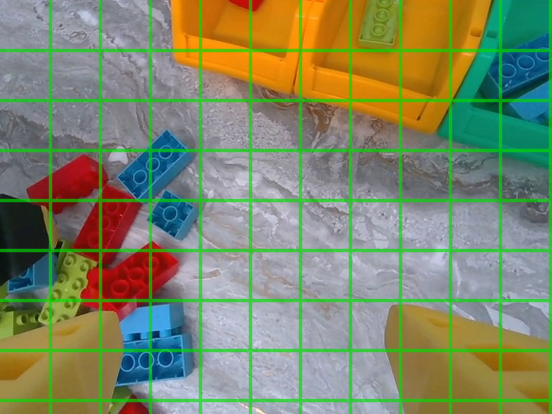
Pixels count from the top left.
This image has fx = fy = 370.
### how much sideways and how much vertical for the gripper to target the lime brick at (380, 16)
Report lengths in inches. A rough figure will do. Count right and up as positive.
[5, 3]

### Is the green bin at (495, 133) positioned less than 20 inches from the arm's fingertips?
yes

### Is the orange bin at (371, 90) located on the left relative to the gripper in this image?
no

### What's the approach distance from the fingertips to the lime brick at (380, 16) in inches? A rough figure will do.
12

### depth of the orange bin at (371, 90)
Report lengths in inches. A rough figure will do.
12

